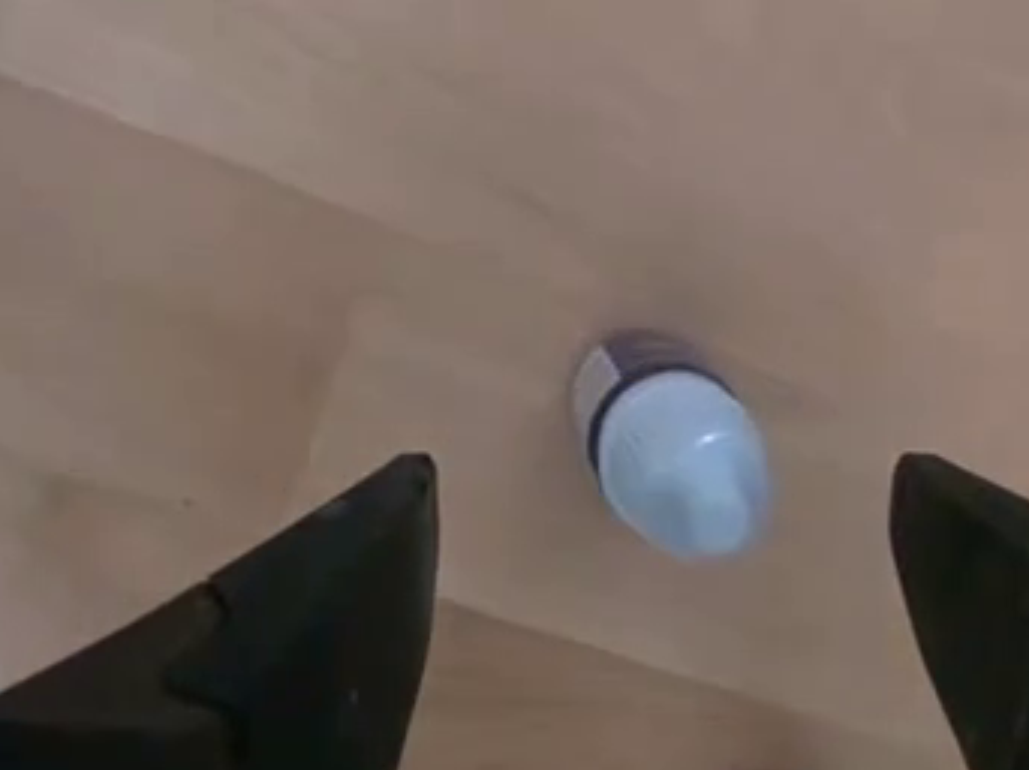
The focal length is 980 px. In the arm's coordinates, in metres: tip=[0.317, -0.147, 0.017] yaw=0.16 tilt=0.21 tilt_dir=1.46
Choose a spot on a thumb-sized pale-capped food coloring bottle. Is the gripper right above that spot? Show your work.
Thumb-sized pale-capped food coloring bottle: at (663, 449)
Spot straight below the gripper: (692, 507)
Offset right in the image ≈ -0.004 m
Offset up in the image ≈ 0.008 m
Image right, in the arm's axes = (cos(yaw), sin(yaw)) = (cos(0.16), sin(0.16)) = (0.987, 0.159)
Image up, in the arm's axes = (-sin(yaw), cos(yaw)) = (-0.159, 0.987)
Move = offset right × image right + offset up × image up = -0.004 × (0.987, 0.159) + 0.008 × (-0.159, 0.987) = (-0.005, 0.007) m
Goal = tip + move = (0.317, -0.147) + (-0.005, 0.007) = (0.312, -0.140) m
Distance to move = √((-0.005)² + 0.007²) = 0.009 m
Lined up (within 0.02 m)? 0.009 < 0.02, so yes
